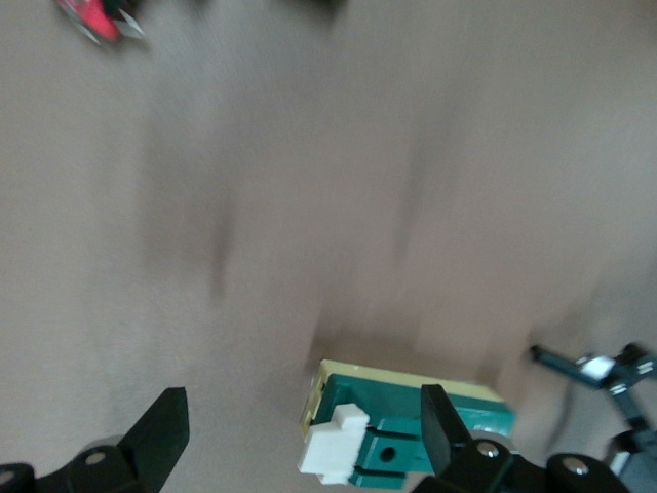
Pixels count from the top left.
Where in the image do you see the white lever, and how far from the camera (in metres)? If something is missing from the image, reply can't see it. (334,447), 0.187 meters
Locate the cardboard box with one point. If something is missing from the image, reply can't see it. can't see it
